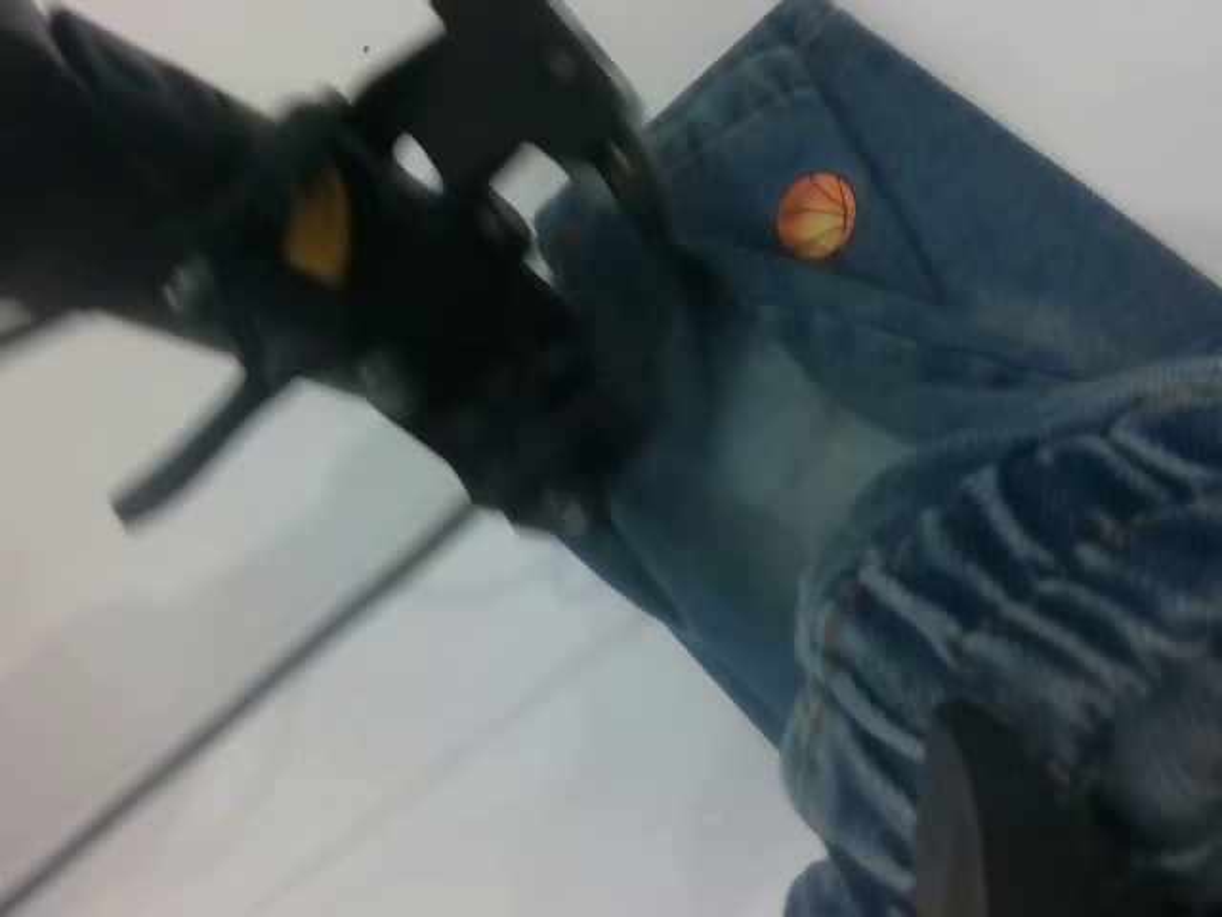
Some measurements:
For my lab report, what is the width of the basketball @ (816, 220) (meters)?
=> 0.026 m or so.
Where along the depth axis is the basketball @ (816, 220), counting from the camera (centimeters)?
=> Somewhere near 39.6 cm.
